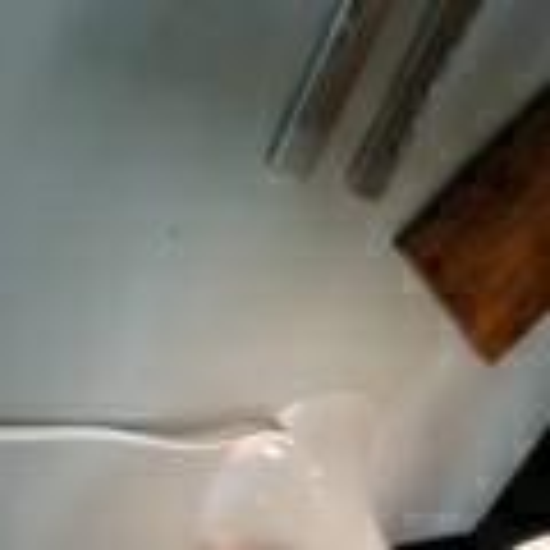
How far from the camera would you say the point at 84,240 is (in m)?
0.272

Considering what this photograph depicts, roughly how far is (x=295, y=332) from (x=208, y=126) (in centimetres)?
12.8

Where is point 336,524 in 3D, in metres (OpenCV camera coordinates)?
(0.025, 0.144, 0.440)

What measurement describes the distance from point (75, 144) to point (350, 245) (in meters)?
0.148

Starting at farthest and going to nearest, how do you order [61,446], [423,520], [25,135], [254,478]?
[423,520]
[254,478]
[61,446]
[25,135]

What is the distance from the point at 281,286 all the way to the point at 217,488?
0.131 meters

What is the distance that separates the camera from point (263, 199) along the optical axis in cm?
30.6

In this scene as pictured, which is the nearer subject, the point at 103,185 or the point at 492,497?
the point at 103,185

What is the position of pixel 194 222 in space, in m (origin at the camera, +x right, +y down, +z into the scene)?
(-0.043, -0.032, 0.294)

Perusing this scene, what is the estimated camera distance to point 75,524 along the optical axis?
0.351 metres

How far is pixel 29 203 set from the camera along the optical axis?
25.3 centimetres

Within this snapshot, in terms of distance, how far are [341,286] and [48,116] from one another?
0.172 m

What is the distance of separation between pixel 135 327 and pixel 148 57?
0.116m

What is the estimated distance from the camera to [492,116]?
1.147ft

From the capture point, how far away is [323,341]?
37.7cm

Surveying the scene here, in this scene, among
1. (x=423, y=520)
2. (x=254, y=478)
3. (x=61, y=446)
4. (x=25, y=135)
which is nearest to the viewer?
(x=25, y=135)

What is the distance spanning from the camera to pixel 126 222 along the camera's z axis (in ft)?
0.909

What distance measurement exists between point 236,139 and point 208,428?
157 mm

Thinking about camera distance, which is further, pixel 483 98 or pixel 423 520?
pixel 423 520

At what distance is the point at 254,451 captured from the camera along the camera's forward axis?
0.391 metres

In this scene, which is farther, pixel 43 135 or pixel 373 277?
pixel 373 277

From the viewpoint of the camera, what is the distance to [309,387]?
392 mm

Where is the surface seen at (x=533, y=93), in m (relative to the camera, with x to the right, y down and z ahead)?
(0.120, -0.103, 0.356)
